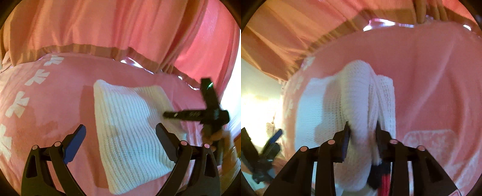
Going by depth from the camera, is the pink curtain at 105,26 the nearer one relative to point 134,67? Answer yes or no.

Yes

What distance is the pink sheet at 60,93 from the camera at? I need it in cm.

24.4

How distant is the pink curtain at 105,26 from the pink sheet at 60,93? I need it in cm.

35.1

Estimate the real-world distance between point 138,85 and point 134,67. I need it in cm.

16.2

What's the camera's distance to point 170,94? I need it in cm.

42.3

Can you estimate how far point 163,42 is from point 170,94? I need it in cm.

27.4

